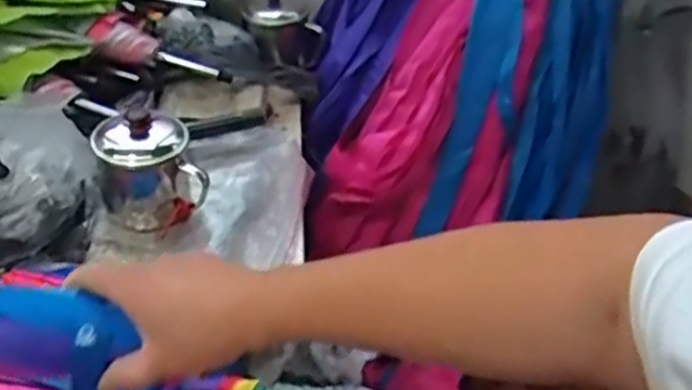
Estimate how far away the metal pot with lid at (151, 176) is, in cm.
65.7
